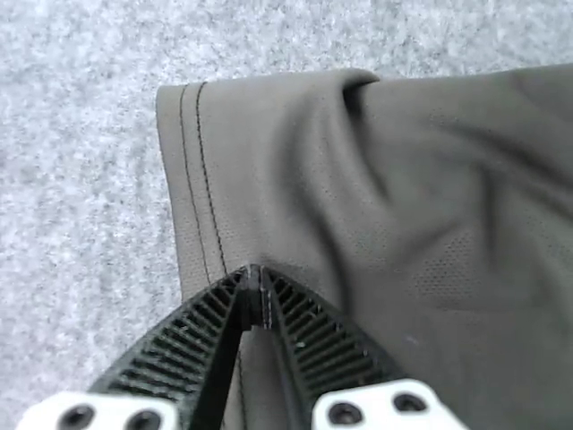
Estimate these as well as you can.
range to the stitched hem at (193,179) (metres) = 0.150
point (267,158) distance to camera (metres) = 0.143
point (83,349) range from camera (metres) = 0.161
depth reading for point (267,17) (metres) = 0.169
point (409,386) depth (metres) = 0.078
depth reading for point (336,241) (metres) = 0.139
